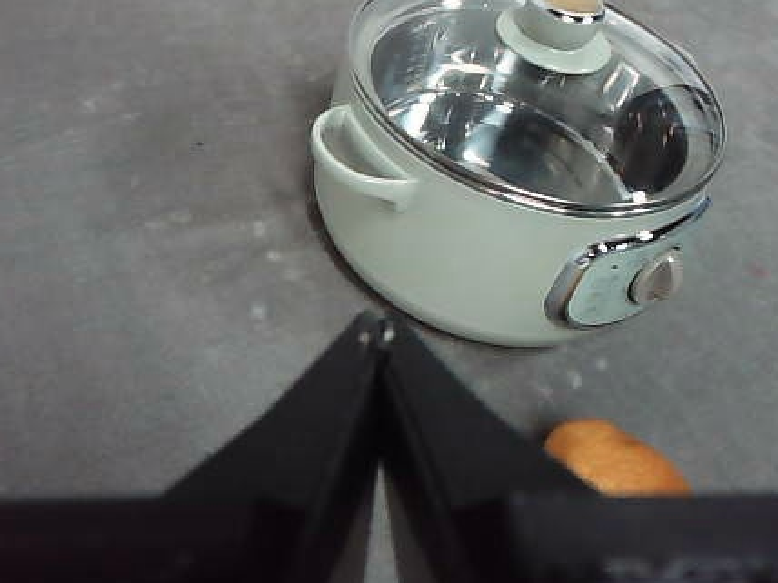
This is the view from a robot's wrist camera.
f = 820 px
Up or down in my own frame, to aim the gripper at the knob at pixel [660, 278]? down
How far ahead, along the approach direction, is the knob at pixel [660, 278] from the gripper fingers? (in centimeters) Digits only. 30
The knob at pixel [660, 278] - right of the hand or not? Yep
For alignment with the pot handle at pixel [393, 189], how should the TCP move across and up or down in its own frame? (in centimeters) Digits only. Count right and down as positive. [1, 9]
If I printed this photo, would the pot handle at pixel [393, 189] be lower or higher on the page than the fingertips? Higher
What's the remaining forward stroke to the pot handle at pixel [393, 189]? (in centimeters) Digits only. 29
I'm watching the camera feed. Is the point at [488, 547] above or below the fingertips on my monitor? Below
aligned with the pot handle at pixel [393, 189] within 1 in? Nope
